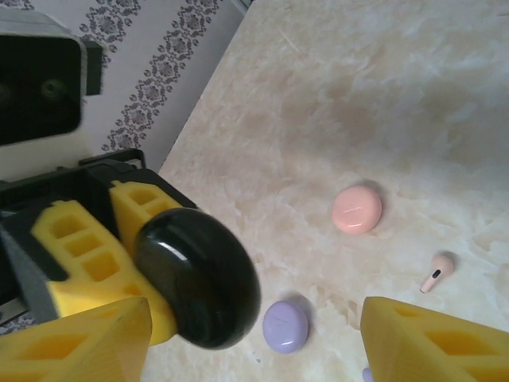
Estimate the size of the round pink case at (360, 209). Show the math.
True size ≈ 4.8 cm
Edge pixels: (332, 209), (382, 209)
Apparent size = 382 − 332 = 50 px
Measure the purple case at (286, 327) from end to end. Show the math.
True size ≈ 4.8 cm
Edge pixels: (286, 300), (286, 353)
Apparent size = 353 − 300 = 53 px
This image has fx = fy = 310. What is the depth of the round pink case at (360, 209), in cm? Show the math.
Distance from the camera = focal length × true size / apparent size = 310 × 4.8 / 50 = 29.8 cm
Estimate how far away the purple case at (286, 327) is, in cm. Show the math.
Distance from the camera = focal length × true size / apparent size = 310 × 4.8 / 53 = 28.1 cm
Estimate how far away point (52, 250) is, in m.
0.103
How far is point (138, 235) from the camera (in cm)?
10.1
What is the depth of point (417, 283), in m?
0.256
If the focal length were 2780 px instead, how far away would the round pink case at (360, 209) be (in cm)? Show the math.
Distance from the camera = focal length × true size / apparent size = 2780 × 4.8 / 50 = 266.9 cm
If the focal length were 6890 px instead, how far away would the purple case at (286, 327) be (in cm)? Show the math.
Distance from the camera = focal length × true size / apparent size = 6890 × 4.8 / 53 = 624.0 cm
